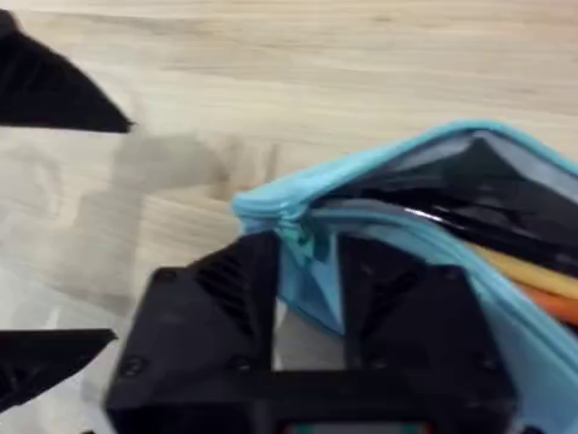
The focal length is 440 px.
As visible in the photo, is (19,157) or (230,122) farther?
(19,157)

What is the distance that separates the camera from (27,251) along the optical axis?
1.126 feet

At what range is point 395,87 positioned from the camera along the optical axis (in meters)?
0.28

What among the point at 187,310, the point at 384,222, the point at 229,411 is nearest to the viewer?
the point at 229,411

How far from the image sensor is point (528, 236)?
8.17 inches

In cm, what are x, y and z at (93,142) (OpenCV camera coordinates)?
(-15.4, -5.9, 35.2)

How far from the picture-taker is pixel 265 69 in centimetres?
31.5

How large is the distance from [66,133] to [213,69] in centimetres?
13.6

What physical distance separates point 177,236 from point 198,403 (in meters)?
0.21

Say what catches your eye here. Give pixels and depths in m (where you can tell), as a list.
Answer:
- yellow pen [529,271]: 0.206 m
- orange pen [571,306]: 0.183 m
- light blue bag [432,157]

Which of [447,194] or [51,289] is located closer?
[447,194]

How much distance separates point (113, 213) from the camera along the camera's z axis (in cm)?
32.5

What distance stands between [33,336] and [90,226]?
0.15 metres

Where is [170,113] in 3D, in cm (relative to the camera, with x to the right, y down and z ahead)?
(-8.9, -7.8, 33.4)

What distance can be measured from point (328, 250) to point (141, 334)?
0.320 feet

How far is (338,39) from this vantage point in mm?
301

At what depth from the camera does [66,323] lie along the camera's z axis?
1.023ft

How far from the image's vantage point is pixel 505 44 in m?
0.26
